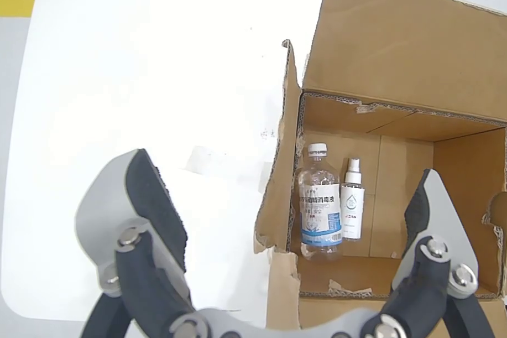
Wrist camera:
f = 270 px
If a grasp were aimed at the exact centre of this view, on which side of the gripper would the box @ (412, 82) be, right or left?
right

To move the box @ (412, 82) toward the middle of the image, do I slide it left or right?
left

